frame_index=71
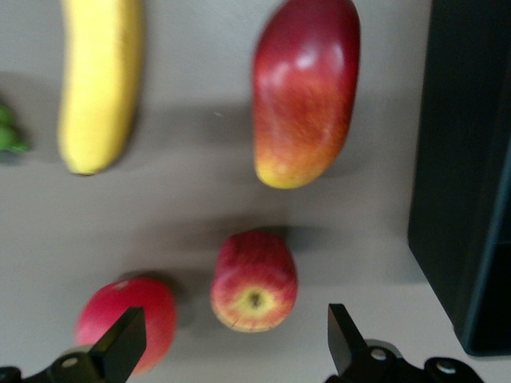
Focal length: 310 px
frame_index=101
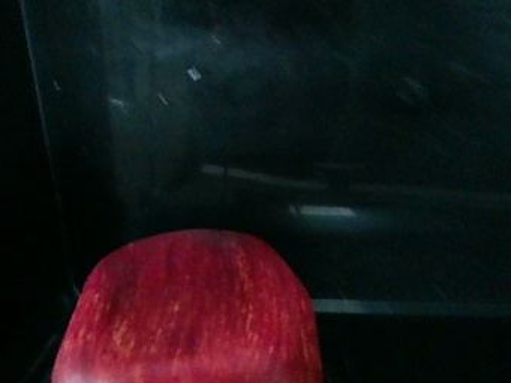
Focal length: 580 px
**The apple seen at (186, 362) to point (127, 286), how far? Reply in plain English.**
In the real scene, the apple seen at (186, 362) and point (127, 286) are separated by 2.7 centimeters, point to point.

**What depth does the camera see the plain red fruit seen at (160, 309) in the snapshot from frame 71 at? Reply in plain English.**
The plain red fruit seen at (160, 309) in the snapshot from frame 71 sits 25.6 centimeters from the camera.

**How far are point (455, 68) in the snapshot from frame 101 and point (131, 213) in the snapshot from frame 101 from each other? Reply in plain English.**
The 3D distance between point (455, 68) in the snapshot from frame 101 and point (131, 213) in the snapshot from frame 101 comes to 14.8 centimeters.

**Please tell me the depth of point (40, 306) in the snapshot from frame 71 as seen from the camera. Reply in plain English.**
Point (40, 306) in the snapshot from frame 71 sits 30.3 centimeters from the camera.

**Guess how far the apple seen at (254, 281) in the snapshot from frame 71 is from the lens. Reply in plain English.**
The apple seen at (254, 281) in the snapshot from frame 71 sits 21.6 centimeters from the camera.

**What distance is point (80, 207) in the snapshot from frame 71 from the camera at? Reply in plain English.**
The image puts point (80, 207) in the snapshot from frame 71 at a depth of 25.8 centimeters.

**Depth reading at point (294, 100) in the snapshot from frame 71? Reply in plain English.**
The camera is separated from point (294, 100) in the snapshot from frame 71 by 17.1 centimeters.

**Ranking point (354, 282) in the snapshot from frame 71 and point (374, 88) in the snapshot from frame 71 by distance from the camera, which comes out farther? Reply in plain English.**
Out of point (354, 282) in the snapshot from frame 71 and point (374, 88) in the snapshot from frame 71, the one further from the camera is point (354, 282) in the snapshot from frame 71.

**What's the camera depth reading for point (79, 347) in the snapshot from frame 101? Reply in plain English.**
The range from the camera to point (79, 347) in the snapshot from frame 101 is 12.5 centimeters.

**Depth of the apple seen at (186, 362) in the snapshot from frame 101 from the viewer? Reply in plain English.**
The distance between the lens and the apple seen at (186, 362) in the snapshot from frame 101 is 11.8 centimeters.

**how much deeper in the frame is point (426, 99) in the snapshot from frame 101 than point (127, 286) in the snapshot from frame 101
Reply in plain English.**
Point (426, 99) in the snapshot from frame 101 is more remote from the camera than point (127, 286) in the snapshot from frame 101 by 9.0 centimeters.

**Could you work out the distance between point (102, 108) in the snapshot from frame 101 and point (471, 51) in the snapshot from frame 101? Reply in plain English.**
From point (102, 108) in the snapshot from frame 101 to point (471, 51) in the snapshot from frame 101 it is 14.6 centimeters.

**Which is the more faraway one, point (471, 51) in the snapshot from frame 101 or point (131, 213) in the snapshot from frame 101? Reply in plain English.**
Between point (471, 51) in the snapshot from frame 101 and point (131, 213) in the snapshot from frame 101, the greater distance from the camera belongs to point (131, 213) in the snapshot from frame 101.

